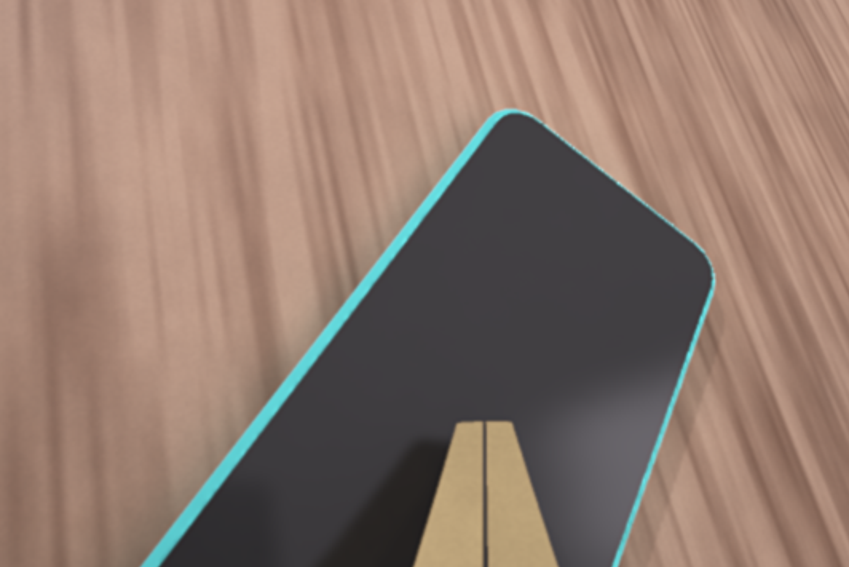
Question: Before grasping the phone, should you move the gripper right?
Answer: no

Question: Before approaching the point at 91,26, how far must I move horizontally and vertically to be lined up? Roughly is fine.
Answer: The planar move that aligns the end effector with the point at 91,26 is 3 inches to the left and 3 inches up.

Question: Would a 4 inches advance of the TCP along its approach vector fall short of the point at 91,26?
Answer: no

Question: hmm, the point at 632,553... left of my hand or right?
Answer: Relative to the gripper, the point at 632,553 is on the right.

Question: For the tool to point directly at the point at 632,553, does it move up or down in the camera picture?
Answer: In the wrist camera image, pointing straight at the point at 632,553 requires the gripper to move down.

